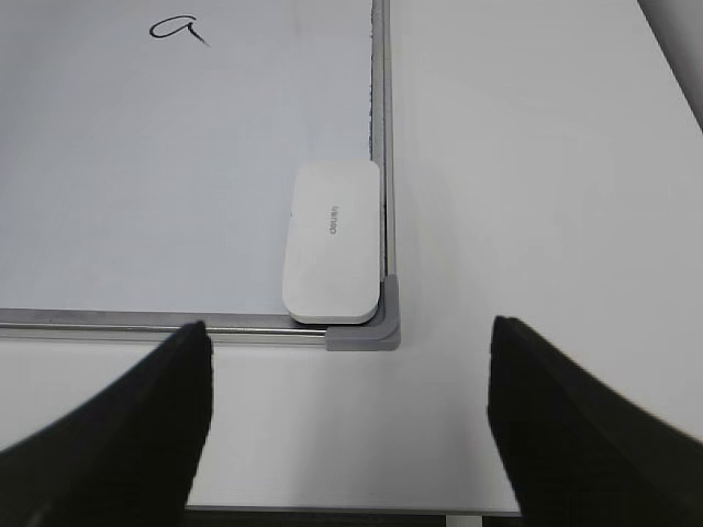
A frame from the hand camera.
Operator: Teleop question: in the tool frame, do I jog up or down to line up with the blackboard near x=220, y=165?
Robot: down
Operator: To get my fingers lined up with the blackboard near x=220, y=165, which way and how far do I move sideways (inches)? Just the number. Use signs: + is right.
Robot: -3.9
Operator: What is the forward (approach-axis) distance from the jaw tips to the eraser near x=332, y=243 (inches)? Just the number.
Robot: 9.6
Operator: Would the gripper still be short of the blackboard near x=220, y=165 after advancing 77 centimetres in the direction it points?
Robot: no
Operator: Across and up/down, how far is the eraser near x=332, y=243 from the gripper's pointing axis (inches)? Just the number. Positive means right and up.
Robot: [-0.3, -3.3]
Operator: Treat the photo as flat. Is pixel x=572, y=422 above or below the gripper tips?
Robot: below
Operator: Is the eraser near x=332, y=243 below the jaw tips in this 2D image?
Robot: no
